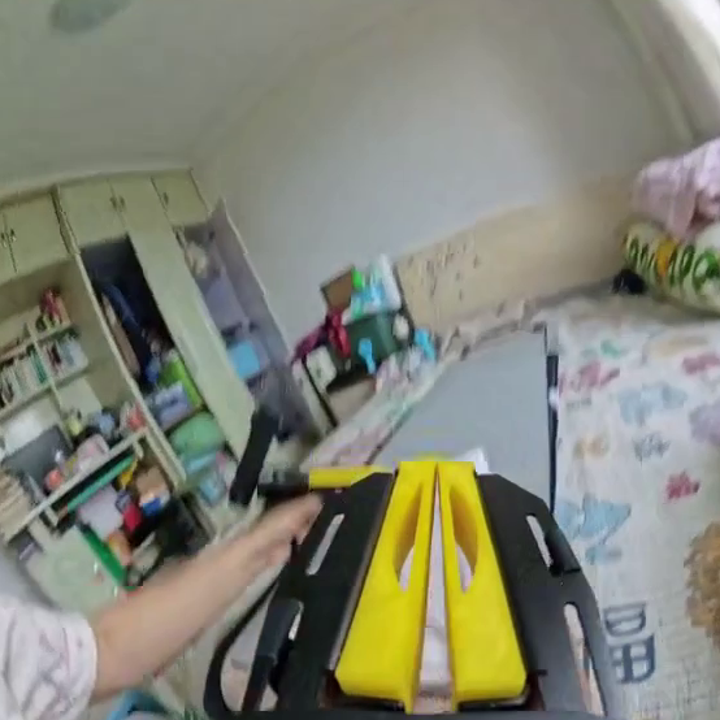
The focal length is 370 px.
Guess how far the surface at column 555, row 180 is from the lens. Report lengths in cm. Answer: 446.3cm
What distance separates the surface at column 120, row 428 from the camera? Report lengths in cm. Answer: 516.1cm
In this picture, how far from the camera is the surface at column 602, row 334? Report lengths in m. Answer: 2.602m
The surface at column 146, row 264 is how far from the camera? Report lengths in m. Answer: 6.032m
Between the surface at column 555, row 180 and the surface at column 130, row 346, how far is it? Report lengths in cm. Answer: 654.4cm
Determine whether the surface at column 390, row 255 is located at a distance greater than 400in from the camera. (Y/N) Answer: N
